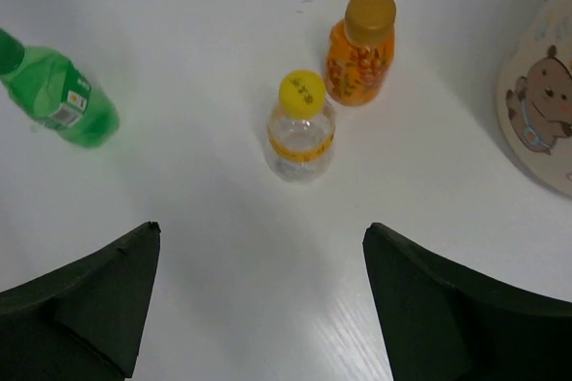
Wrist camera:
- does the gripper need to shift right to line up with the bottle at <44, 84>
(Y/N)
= N
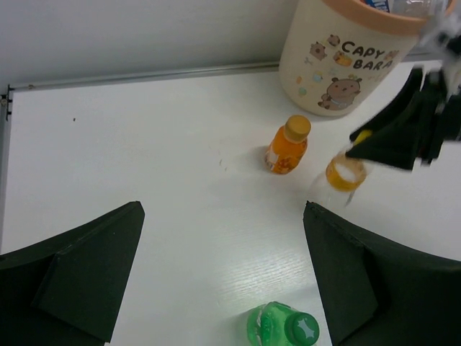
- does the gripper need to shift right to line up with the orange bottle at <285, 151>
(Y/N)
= Y
